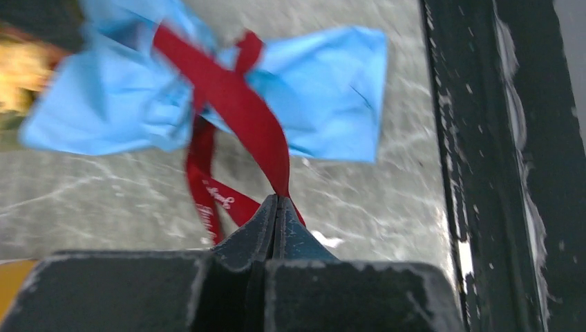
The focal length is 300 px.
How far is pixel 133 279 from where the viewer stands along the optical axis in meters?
0.032

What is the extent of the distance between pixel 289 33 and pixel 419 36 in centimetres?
13.8

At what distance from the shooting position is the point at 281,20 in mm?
337

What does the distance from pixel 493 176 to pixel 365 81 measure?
6.01 inches

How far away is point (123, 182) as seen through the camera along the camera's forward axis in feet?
1.168

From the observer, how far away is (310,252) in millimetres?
80

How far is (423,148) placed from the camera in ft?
0.980

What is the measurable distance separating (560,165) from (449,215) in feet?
0.349

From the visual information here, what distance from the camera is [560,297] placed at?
26.3cm

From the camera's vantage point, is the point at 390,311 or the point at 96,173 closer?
the point at 390,311

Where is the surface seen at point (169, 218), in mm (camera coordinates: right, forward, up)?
(-141, 342, -58)

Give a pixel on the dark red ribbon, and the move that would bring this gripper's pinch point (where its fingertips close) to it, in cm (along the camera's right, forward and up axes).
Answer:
(238, 111), offset (-2.6, 2.6, 5.1)

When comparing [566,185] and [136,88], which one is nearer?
[566,185]

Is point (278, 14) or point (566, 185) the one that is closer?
point (566, 185)

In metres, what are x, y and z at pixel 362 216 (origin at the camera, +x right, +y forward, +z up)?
(0.072, 0.304, -0.050)

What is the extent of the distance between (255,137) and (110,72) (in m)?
0.244

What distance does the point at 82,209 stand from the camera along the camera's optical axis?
0.363 metres

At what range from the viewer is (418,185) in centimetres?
29.7
